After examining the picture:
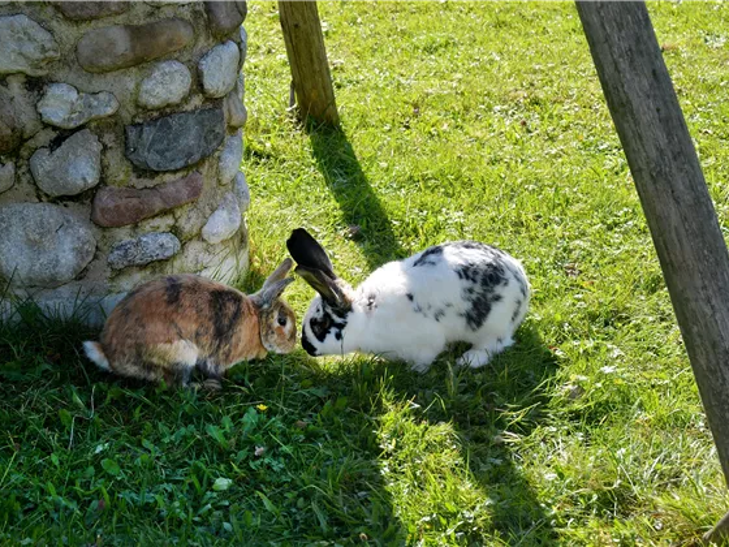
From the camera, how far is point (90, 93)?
3.85 meters

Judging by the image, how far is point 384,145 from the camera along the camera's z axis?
6.53 m

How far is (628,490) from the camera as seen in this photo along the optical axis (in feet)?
11.7

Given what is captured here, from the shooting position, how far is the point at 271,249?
203 inches

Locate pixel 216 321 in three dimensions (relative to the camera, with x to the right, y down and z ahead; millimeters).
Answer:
(-650, 209, 4052)

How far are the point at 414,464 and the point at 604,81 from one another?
169 cm

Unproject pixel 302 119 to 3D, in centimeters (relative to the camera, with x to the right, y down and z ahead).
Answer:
(-45, -113, 675)

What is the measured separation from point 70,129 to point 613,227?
10.6 ft

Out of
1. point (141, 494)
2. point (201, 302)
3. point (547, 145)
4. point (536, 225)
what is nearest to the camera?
point (141, 494)

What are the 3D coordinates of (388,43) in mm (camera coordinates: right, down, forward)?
(218, -2085, 8380)

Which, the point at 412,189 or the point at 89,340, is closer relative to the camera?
the point at 89,340

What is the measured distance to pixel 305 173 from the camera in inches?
243

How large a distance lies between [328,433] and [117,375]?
95 cm

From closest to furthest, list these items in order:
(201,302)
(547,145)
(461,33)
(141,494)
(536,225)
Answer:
(141,494) → (201,302) → (536,225) → (547,145) → (461,33)

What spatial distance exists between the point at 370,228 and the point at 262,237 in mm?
699

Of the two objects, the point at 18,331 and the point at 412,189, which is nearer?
the point at 18,331

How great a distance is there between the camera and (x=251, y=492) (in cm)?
353

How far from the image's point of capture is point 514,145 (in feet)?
21.6

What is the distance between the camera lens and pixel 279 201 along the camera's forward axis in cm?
580

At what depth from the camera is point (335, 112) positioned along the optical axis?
6.74 metres

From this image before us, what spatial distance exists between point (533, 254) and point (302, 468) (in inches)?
88.3

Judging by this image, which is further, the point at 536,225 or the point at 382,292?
the point at 536,225

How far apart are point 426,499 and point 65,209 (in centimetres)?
199
